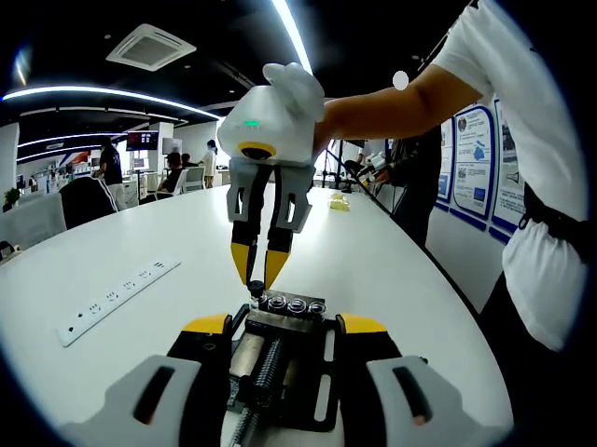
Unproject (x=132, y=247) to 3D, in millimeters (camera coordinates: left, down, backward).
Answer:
(388, 52, -370)

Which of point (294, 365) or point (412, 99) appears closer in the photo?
point (294, 365)

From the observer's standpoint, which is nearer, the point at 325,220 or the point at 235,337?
the point at 235,337

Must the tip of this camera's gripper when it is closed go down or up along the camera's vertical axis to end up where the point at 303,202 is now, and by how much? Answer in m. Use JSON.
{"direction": "up", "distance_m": 0.081}

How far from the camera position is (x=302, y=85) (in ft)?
0.352

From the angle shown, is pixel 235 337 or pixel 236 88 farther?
pixel 236 88

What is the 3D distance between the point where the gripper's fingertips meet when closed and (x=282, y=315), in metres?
0.085

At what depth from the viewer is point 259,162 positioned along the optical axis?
7.00 inches

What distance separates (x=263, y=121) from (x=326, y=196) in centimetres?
120.8

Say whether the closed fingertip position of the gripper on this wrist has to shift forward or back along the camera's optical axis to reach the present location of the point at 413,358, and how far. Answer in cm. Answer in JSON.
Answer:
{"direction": "back", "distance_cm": 6.5}

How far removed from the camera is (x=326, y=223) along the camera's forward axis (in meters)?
0.690

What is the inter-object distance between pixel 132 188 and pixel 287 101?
3.366 m

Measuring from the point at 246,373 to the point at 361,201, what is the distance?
129.1 centimetres

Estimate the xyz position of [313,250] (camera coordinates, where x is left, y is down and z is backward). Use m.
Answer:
(-0.056, 0.059, -0.461)

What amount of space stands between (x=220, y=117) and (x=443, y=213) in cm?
624.6

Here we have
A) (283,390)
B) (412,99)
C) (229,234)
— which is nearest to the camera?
(283,390)

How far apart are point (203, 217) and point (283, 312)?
0.562 meters

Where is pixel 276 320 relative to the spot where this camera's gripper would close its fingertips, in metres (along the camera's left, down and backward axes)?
(0.017, 0.038, -0.068)

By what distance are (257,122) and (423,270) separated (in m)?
0.459

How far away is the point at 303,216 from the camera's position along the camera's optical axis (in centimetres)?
18.4

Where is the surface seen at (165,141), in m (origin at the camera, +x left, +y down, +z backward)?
(2.476, -1.698, -3.068)

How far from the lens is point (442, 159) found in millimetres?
1933

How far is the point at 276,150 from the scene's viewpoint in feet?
0.441

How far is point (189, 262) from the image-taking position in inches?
14.00

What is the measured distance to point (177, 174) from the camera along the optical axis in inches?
96.30

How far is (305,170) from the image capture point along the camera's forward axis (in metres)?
0.178

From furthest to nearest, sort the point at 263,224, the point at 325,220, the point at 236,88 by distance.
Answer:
the point at 236,88 > the point at 325,220 > the point at 263,224
